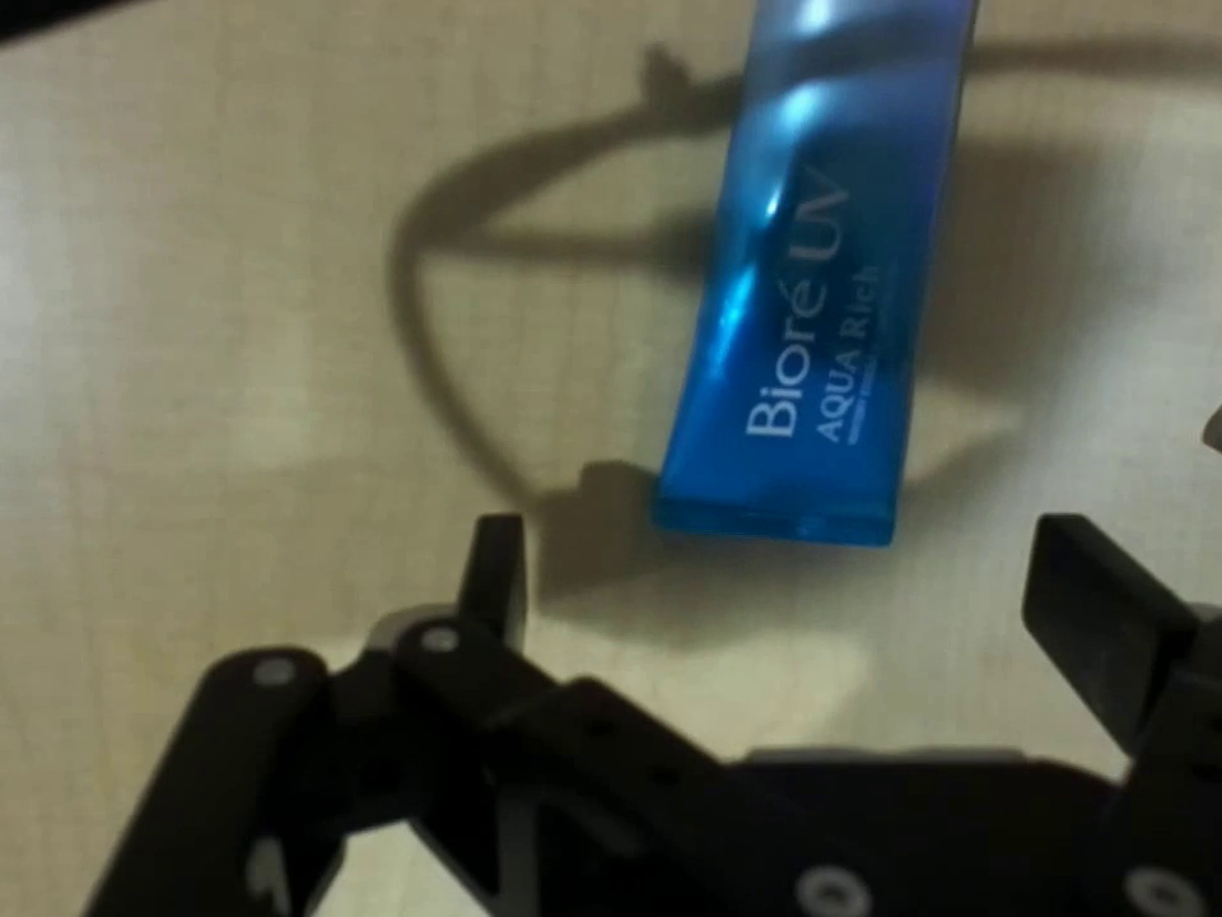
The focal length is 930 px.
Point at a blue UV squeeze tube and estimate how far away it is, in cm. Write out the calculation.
Pixel: (791, 415)
Edges: (716, 247), (925, 280)
Apparent size = sqrt((925 - 716)^2 + (280 - 247)^2) = 212 px
Physical size: about 4.2 cm
Distance = focal length * physical size / apparent size = 930 * 4.2 / 212 = 18.4 cm
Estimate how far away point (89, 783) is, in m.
0.192
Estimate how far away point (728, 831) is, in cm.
7.6
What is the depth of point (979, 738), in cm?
23.6
